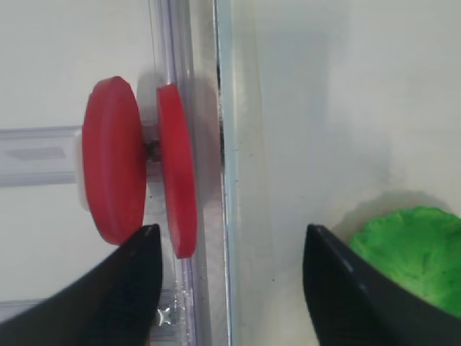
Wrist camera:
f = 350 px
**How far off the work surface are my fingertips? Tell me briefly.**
I'd estimate 10.2 cm.

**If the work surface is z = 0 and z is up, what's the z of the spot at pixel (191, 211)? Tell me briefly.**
It's 8.2 cm up.

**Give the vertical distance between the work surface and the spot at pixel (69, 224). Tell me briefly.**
It's 0.0 cm up.

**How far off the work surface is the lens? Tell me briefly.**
It's 21.4 cm up.

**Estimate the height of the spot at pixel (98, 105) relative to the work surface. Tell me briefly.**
It's 7.2 cm up.

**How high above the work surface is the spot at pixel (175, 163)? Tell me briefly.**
Its height is 7.9 cm.

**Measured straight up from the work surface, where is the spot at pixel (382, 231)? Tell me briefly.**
It's 2.5 cm up.

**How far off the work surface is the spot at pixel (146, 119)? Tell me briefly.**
Its height is 0.0 cm.

